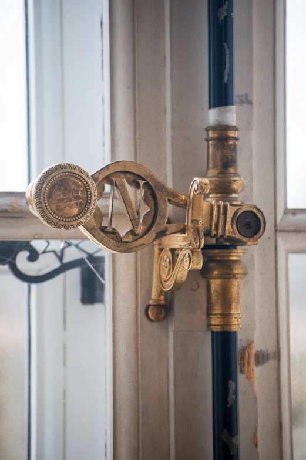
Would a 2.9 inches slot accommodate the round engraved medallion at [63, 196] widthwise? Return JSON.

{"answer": true}

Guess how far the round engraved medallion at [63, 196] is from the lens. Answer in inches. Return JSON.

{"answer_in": 20.3}

